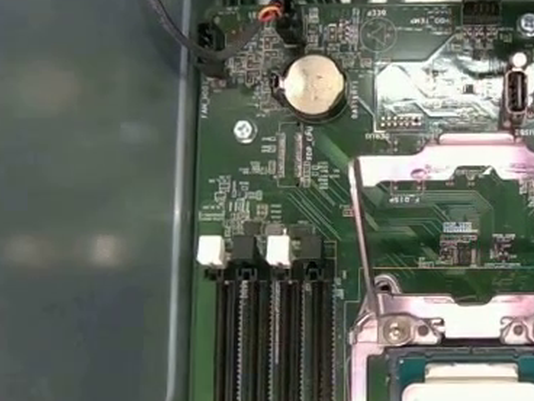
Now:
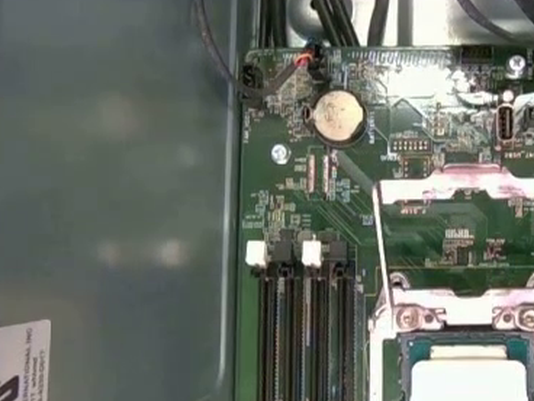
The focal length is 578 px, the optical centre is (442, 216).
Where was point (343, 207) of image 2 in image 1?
[319, 195]
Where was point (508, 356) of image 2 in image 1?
[520, 377]
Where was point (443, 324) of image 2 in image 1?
[440, 337]
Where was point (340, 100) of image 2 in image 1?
[316, 66]
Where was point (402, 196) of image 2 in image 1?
[388, 177]
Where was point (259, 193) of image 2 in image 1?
[218, 179]
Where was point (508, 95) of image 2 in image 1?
[520, 58]
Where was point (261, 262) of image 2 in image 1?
[218, 261]
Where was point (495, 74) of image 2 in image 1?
[503, 36]
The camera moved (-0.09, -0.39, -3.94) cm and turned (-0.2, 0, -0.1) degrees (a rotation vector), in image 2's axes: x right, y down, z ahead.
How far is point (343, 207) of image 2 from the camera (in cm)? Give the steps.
In image 1: (319, 195)
Lens distortion: small
With the camera's turn undone = (319, 195) rotated by (0.2, 0, 0.1) degrees = (319, 193)
Shift in x = 319 - 343 = -24 px
Pixels from centre = 319 - 442 = -123 px
Depth = (focal length · move right - pixels from centre · move ahead) / shift = (578 · (-0.09) - (-123) · (-3.94)) / (-24) = (-52.02 - 484.62) / (-24) = -536.64 / (-24) = 22.4 cm
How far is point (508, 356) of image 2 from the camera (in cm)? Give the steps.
In image 1: (520, 377)
Lens distortion: small
With the camera's turn undone = (520, 377) rotated by (0.2, 0, 0.1) degrees = (520, 375)
Shift in y = 375 - 356 = 19 px
Pixels from centre = 375 - 216 = 159 px
Depth = (focal length · move down - pixels from centre · move ahead) / shift = (578 · (-0.39) - 159 · (-3.94)) / 19 = (-225.42 - (-626.46)) / 19 = 401.04 / 19 = 21.1 cm
